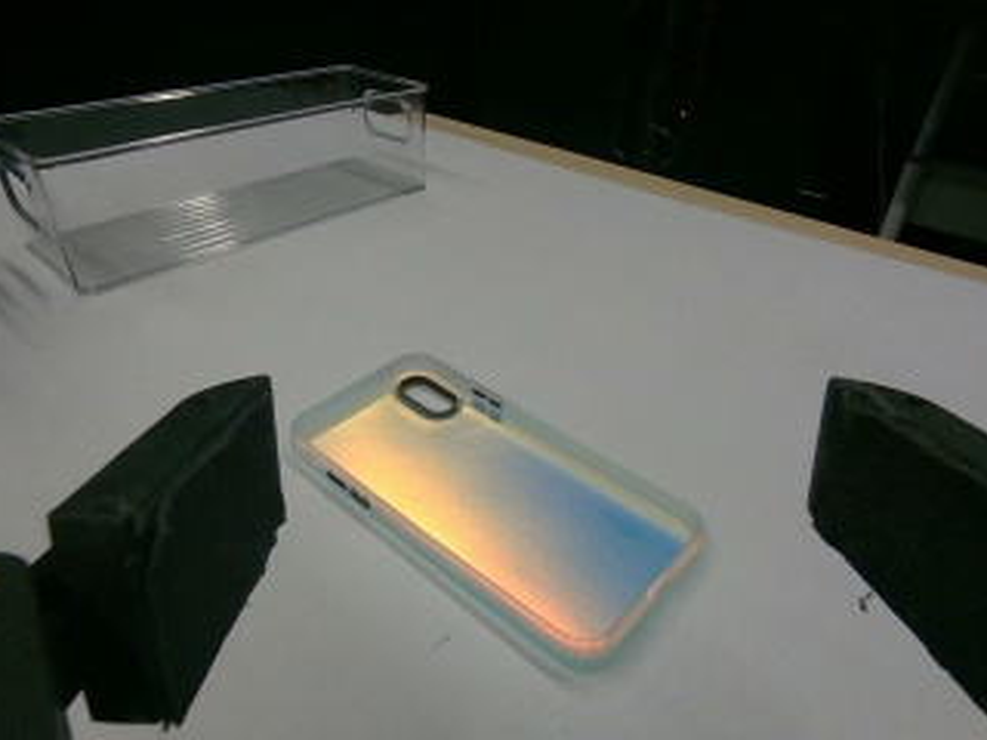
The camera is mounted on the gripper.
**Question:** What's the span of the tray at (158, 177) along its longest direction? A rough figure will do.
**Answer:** 25 centimetres

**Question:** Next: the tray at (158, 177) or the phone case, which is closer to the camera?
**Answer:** The phone case

